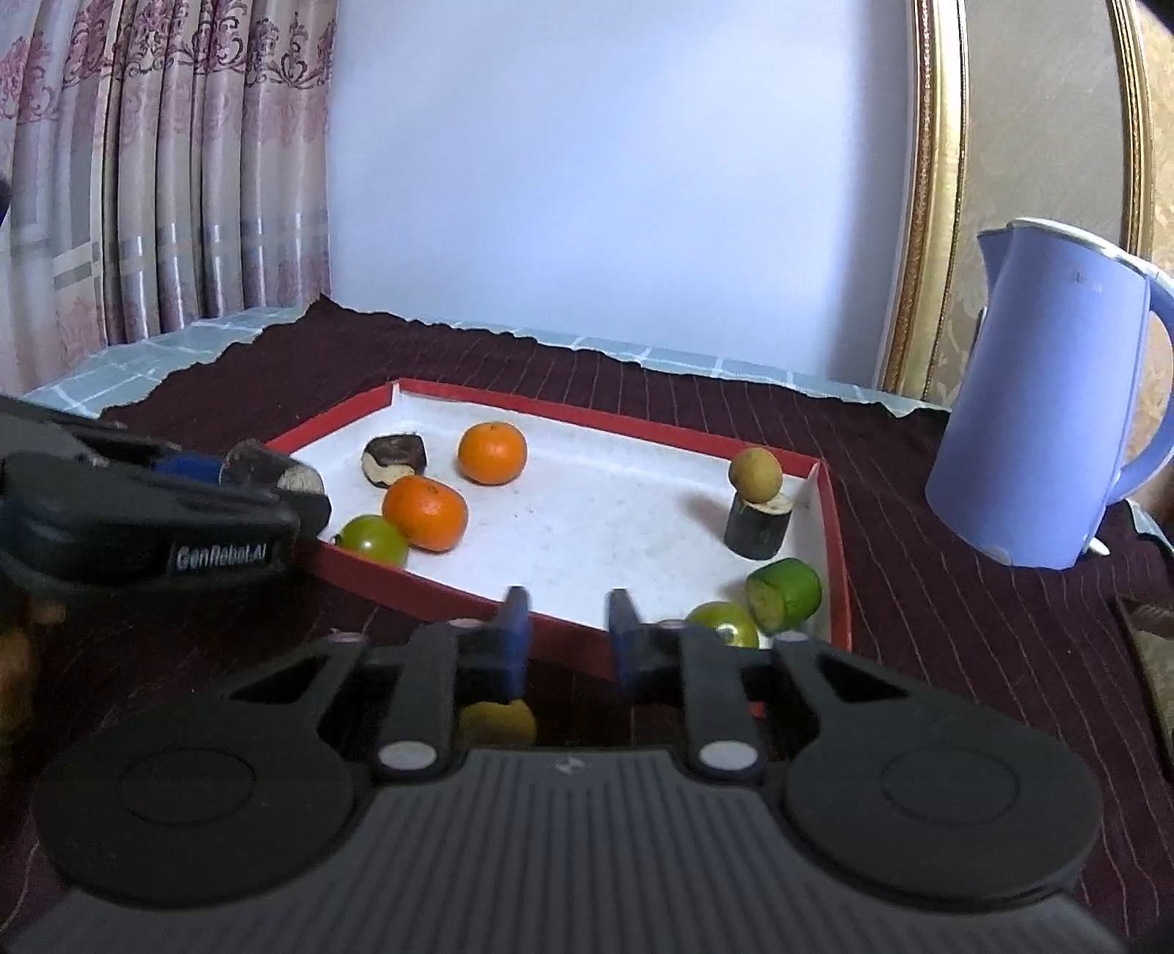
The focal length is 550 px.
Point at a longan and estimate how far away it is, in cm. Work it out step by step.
Pixel: (754, 472)
Opposite edges: (744, 449), (769, 501)
Size in the image = sqrt((769 - 744)^2 + (501 - 449)^2) = 58 px
Real size: about 2.9 cm
Depth = focal length * real size / size in the image = 550 * 2.9 / 58 = 27.5 cm
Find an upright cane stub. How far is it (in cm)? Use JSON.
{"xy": [756, 529], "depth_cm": 26.7}
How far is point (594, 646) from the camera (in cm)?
19.0
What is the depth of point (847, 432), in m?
0.455
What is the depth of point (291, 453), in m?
0.313
